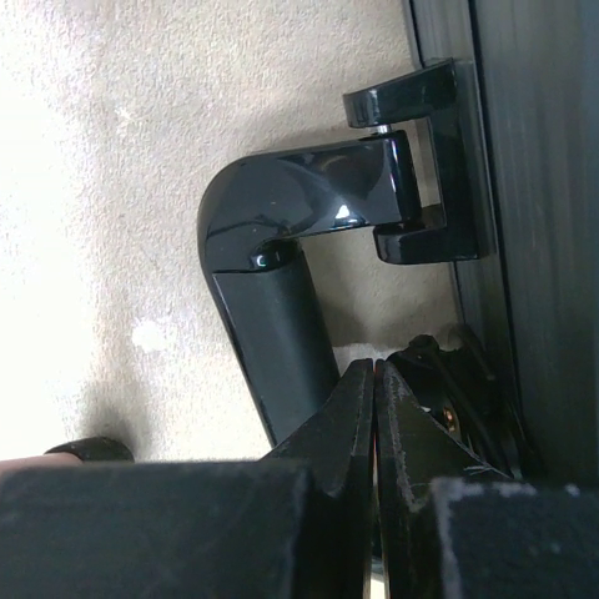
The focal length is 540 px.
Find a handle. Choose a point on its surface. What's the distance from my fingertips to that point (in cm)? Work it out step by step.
Where the fingertips would meet: at (373, 403), depth ≈ 14.8 cm
Handle: at (266, 298), depth ≈ 12.9 cm
Forward = object depth - fingertip depth = 12.9 - 14.8 = -1.9 cm
Right of the fingertips ≈ -2.5 cm
Down from the fingertips ≈ -2.8 cm
Distance = sqrt(forward^2 + right^2 + down^2) = sqrt((-1.9)^2 + (-2.5)^2 + (-2.8)^2) = 4.2 cm
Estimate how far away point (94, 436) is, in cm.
16.1
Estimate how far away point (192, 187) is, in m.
0.137
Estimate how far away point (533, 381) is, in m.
0.092
